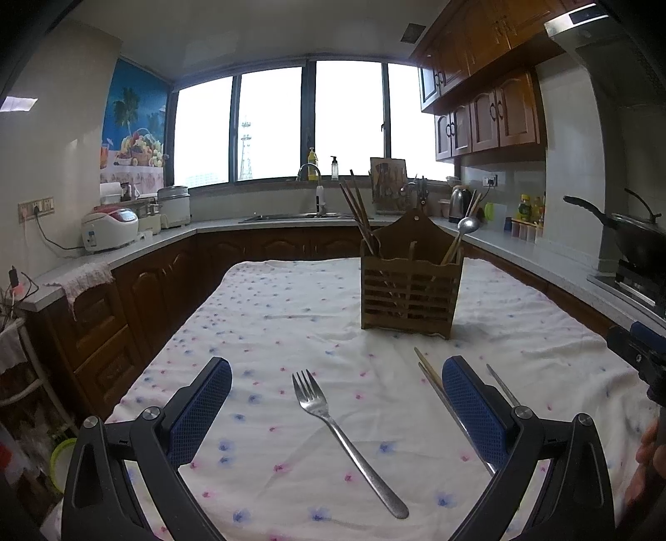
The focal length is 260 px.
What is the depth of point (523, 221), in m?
1.001
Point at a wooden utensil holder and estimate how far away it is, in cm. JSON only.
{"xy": [410, 287], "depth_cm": 36.0}
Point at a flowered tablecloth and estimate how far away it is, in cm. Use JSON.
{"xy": [291, 316], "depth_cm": 43.6}
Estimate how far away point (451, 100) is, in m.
1.293
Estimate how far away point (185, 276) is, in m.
1.265
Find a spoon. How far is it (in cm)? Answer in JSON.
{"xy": [468, 227], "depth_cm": 33.3}
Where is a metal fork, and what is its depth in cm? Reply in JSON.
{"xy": [346, 437], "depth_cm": 20.8}
